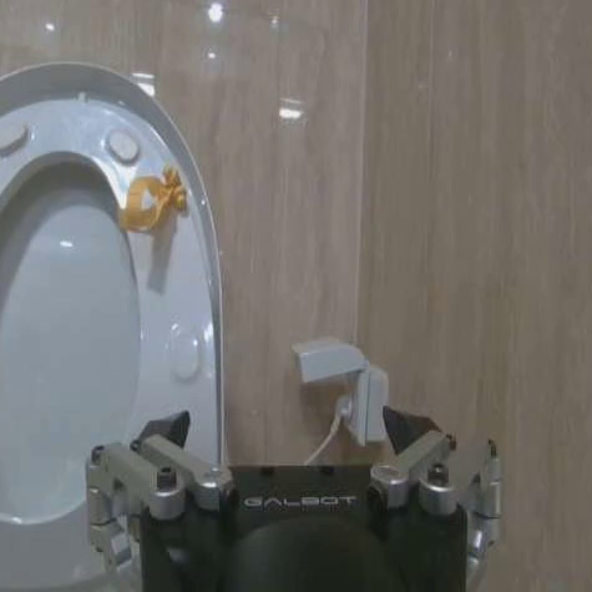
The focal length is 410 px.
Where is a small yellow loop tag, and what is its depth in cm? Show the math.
Position in the image: (167, 193)
Endpoints: (119, 212), (183, 189)
Apparent span = √((183 − 119)² + (212 − 189)²) = 68 px
Real span ≈ 7.2 cm
Depth = focal length × real span ÷ apparent span = 410 × 7.2 ÷ 68 = 43.4 cm
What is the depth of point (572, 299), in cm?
37.8
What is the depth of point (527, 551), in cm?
41.2
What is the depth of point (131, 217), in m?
0.436
